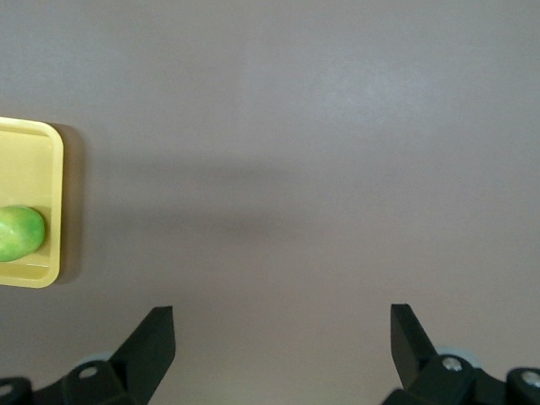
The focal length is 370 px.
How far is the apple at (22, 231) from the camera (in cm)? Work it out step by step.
Real span: about 7.5 cm
Opposite edges: (22, 206), (22, 256)
Span in the image = 256 - 206 = 50 px
Depth = focal length * real span / span in the image = 370 * 7.5 / 50 = 55.5 cm
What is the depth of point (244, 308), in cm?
62.1
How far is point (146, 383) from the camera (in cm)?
12.4
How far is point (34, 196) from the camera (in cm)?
58.4
